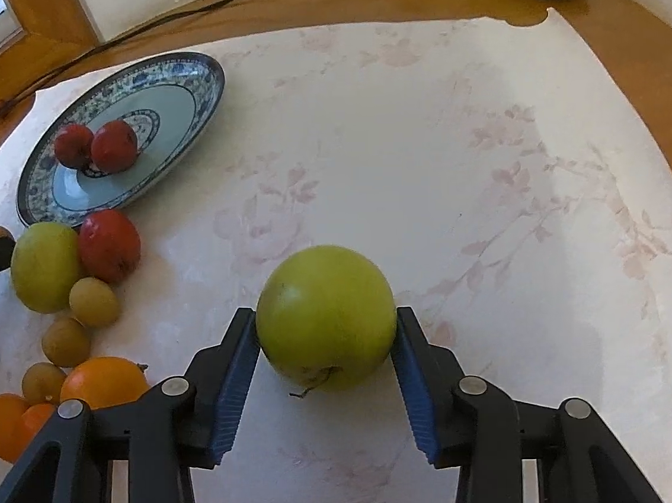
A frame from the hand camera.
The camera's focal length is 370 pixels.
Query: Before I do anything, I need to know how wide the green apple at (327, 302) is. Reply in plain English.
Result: The green apple at (327, 302) is roughly 0.040 meters across.
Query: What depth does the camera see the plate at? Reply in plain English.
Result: From the lens, the plate is about 0.244 meters away.
